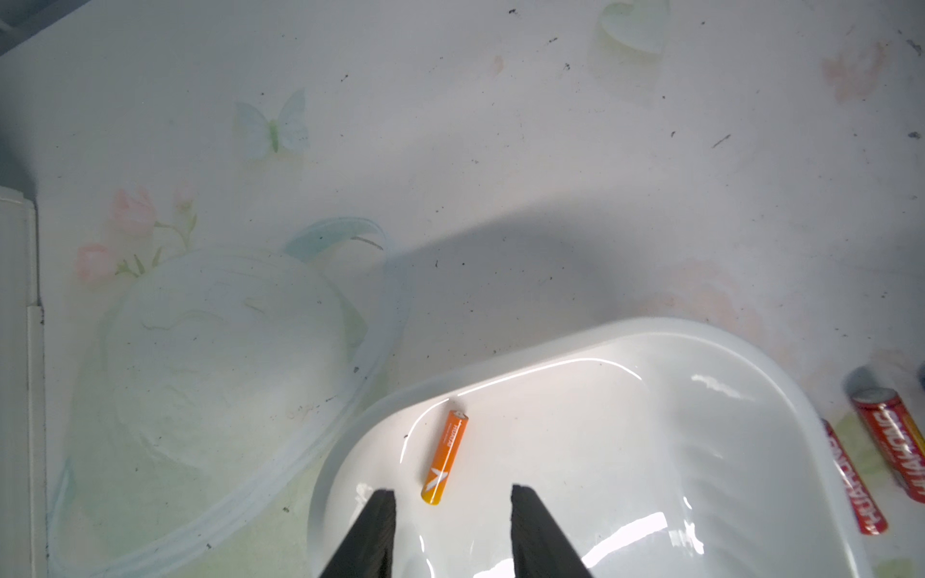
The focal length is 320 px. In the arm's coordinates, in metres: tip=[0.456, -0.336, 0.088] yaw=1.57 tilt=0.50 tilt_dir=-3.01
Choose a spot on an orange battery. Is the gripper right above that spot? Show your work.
Orange battery: pixel (444, 454)
Spot straight below the gripper: (464, 415)
Error right in the picture ~ -0.010 m
Error up in the picture ~ -0.017 m
Picture right, in the arm's axes = (cos(yaw), sin(yaw)) = (cos(1.57), sin(1.57)) = (0.001, 1.000)
Picture up, in the arm's axes = (-sin(yaw), cos(yaw)) = (-1.000, 0.001)
Move = error right * picture right + error up * picture up = -0.010 * (0.001, 1.000) + (-0.017) * (-1.000, 0.001) = (0.017, -0.010) m
Goal = tip + move = (0.456, -0.336) + (0.017, -0.010) = (0.473, -0.346) m
Length of the move = sqrt(0.017**2 + (-0.010)**2) = 0.01972 m
Lined up (within 0.02 m)? 0.01972 < 0.02, so yes
